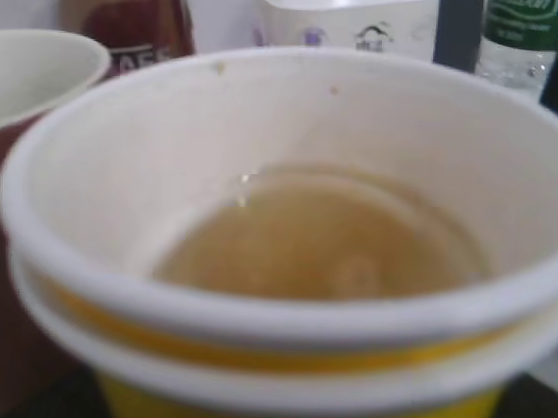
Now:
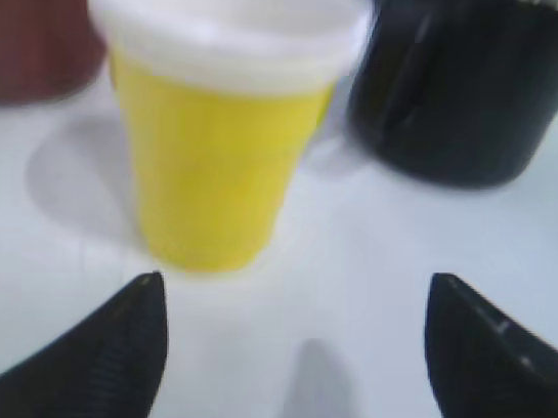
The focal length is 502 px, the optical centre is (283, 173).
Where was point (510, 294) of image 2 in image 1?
out of view
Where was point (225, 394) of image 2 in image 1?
out of view
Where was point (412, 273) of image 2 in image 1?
out of view
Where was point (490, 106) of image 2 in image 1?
out of view
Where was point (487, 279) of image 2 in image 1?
out of view
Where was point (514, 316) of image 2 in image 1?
out of view
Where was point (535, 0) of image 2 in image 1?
out of view
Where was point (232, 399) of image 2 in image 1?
out of view
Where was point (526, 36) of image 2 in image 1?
out of view
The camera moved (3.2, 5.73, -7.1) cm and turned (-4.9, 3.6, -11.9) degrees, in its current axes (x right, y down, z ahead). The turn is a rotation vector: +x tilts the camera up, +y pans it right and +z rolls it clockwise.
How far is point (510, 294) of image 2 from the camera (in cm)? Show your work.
In image 1: out of view, so can't triangulate
Estimated depth ≈ 18.7 cm
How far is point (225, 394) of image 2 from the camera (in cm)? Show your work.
In image 1: out of view, so can't triangulate
Estimated depth ≈ 13.9 cm
